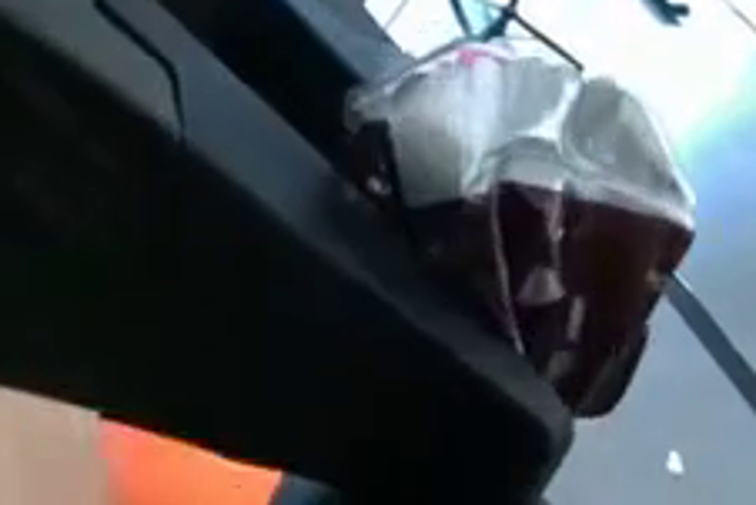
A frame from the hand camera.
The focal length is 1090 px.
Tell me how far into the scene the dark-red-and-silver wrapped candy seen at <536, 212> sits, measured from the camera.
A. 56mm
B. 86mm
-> B. 86mm
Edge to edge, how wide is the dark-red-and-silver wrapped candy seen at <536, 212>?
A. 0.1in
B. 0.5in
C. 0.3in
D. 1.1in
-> D. 1.1in
